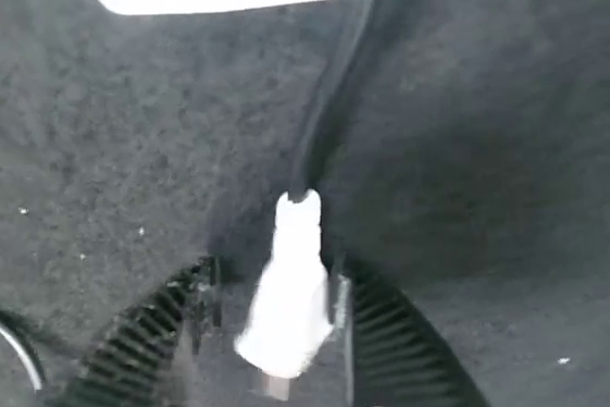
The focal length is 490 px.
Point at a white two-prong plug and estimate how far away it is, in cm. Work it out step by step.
Pixel: (289, 291)
Edges: (257, 283), (330, 305)
Size in the image = √((330 - 257)² + (305 - 283)²) = 76 px
Actual size ≈ 1.8 cm
Depth = focal length · actual size / size in the image = 490 · 1.8 / 76 = 11.6 cm
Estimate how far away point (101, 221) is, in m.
0.112
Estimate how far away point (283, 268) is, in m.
0.111
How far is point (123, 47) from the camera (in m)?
0.089
